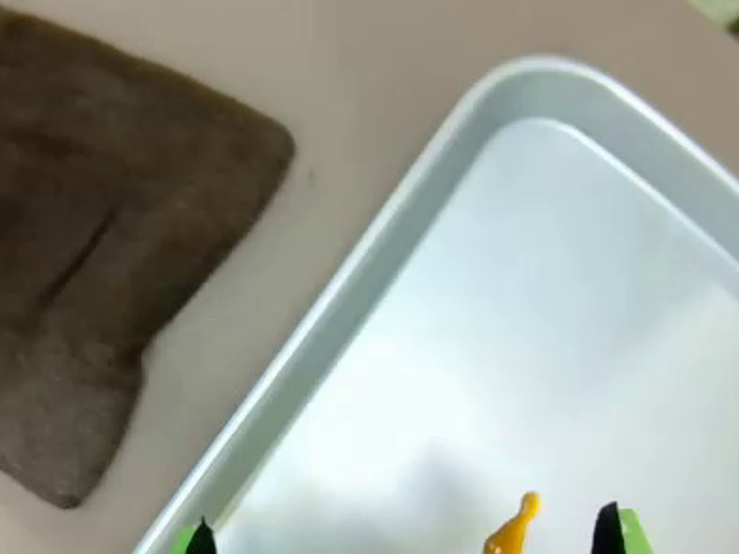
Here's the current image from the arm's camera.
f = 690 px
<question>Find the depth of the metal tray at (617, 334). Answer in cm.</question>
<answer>26.4cm</answer>
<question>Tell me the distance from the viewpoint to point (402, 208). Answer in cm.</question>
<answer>23.9cm</answer>
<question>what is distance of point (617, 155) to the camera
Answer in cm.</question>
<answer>28.0cm</answer>
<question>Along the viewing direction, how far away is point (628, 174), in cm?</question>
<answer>28.1cm</answer>
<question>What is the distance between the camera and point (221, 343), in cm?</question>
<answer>24.4cm</answer>
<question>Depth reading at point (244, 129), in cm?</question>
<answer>25.6cm</answer>
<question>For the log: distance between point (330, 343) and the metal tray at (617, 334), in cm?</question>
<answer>11.6cm</answer>
